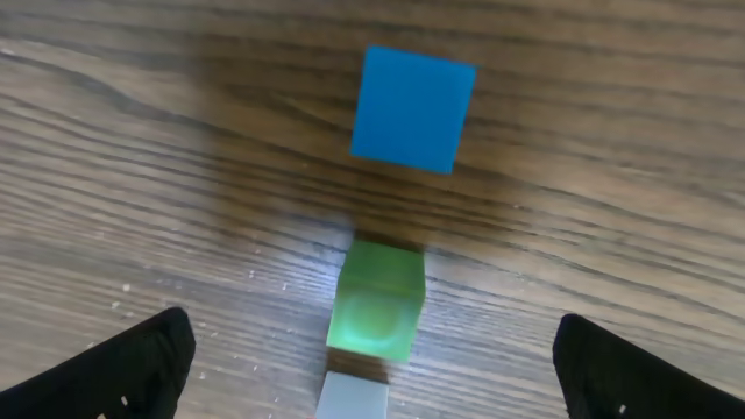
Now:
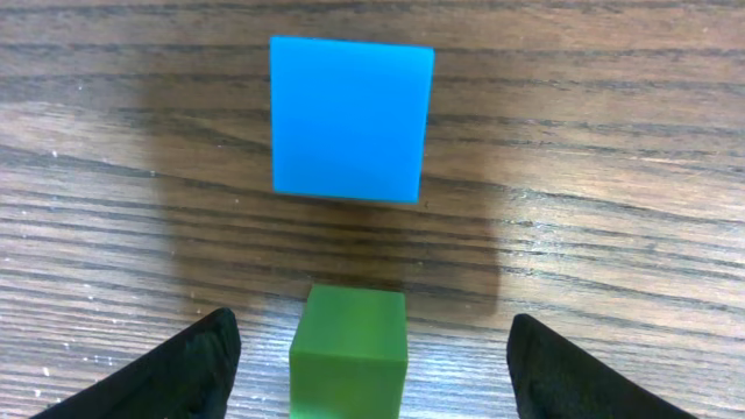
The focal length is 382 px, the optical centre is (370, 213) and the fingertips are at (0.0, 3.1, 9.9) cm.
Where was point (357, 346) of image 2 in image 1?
[389, 284]
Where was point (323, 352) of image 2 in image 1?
[364, 283]
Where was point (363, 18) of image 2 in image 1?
[423, 38]
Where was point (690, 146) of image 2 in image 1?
[657, 163]
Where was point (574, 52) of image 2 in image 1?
[575, 82]
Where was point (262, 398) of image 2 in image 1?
[295, 332]
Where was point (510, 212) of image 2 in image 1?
[515, 198]
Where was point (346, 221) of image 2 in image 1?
[385, 190]
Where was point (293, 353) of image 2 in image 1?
[342, 282]
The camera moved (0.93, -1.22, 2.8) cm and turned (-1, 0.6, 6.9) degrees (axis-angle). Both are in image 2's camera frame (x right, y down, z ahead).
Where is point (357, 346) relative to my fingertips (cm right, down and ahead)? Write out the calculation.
Same point in image 1: (389, 284)
Lens distortion: small
With the camera's turn undone = (389, 284) rotated by (1, -0.6, -6.9) degrees = (393, 275)
Parallax in y = 275 − 346 = -71 px
Pixels from centre = 275 − 213 = 62 px
Depth = (focal length × move down − pixels from centre × move ahead) / parallax = (382 × (-1.22) − 62 × 2.8) / (-71) = (-466.04 − 173.6) / (-71) = -639.64 / (-71) = 9.0 cm
Right of the camera = (x − centre x) × depth / focal length = (357 − 370) × 9.0 / 382 = -0.3 cm
Down from the camera = (y − centre y) × depth / focal length = (346 − 213) × 9.0 / 382 = 3.1 cm
Offset = (right, down, depth) − fingertips = (-0.3, 3.1, 9.0) − (0.0, 3.1, 9.9) = (-0.3, 0.0, -0.9) cm
If I closed now, would that point be between the fingertips? yes
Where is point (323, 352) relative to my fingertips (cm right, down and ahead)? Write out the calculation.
Same point in image 1: (364, 283)
Lens distortion: small
With the camera's turn undone = (364, 283) rotated by (1, -0.6, -6.9) degrees = (368, 277)
Parallax in y = 277 − 352 = -75 px
Pixels from centre = 277 − 213 = 64 px
Depth = (focal length × move down − pixels from centre × move ahead) / parallax = (382 × (-1.22) − 64 × 2.8) / (-75) = (-466.04 − 179.2) / (-75) = -645.24 / (-75) = 8.6 cm
Right of the camera = (x − centre x) × depth / focal length = (323 − 370) × 8.6 / 382 = -1.1 cm
Down from the camera = (y − centre y) × depth / focal length = (352 − 213) × 8.6 / 382 = 3.1 cm
Offset = (right, down, depth) − fingertips = (-1.1, 3.1, 8.6) − (0.0, 3.1, 9.9) = (-1.1, 0.0, -1.3) cm
If I closed now, would that point be between the fingertips? yes
